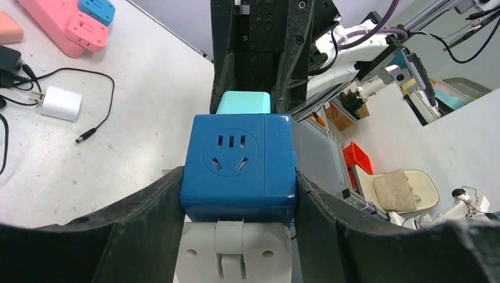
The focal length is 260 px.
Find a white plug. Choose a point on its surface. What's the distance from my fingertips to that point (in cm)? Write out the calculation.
Where the fingertips would meet: at (239, 173), depth ≈ 14.9 cm
White plug: at (61, 100), depth ≈ 35.9 cm
Ahead = object depth − fingertip depth = 35.9 − 14.9 = 21.0 cm
Right of the fingertips ≈ -26.1 cm
Down from the fingertips ≈ -8.0 cm
Total distance = √(ahead² + right² + down²) = √(21.0² + (-26.1)² + (-8.0)²) = 34.4 cm
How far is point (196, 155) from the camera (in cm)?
13.6
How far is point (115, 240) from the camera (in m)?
0.069
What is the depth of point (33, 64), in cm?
38.6
